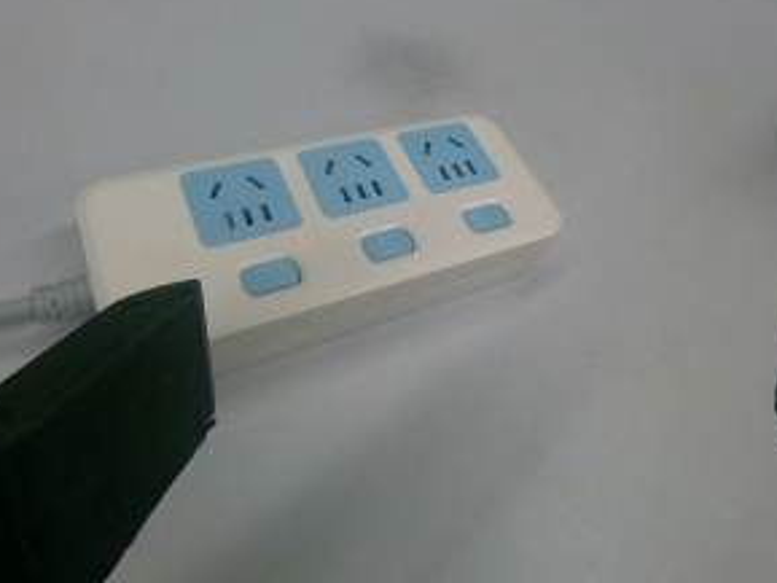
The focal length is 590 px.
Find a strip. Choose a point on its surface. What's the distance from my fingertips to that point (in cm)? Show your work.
Where the fingertips would meet: at (490, 299), depth ≈ 11.4 cm
Strip: at (332, 224), depth ≈ 20.6 cm
Forward = object depth - fingertip depth = 20.6 - 11.4 = 9.2 cm
Right of the fingertips ≈ -4.8 cm
Down from the fingertips ≈ -2.0 cm
Total distance = √(forward² + right² + down²) = √(9.2² + (-4.8)² + (-2.0)²) = 10.6 cm
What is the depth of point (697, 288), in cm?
27.1
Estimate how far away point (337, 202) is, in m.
0.212
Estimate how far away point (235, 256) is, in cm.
19.1
